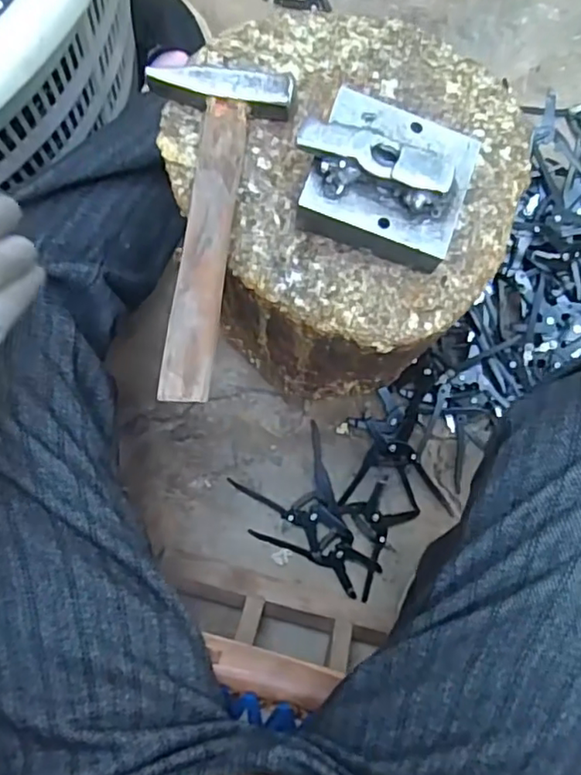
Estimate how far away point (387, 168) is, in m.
0.34
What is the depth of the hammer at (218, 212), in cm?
36.6
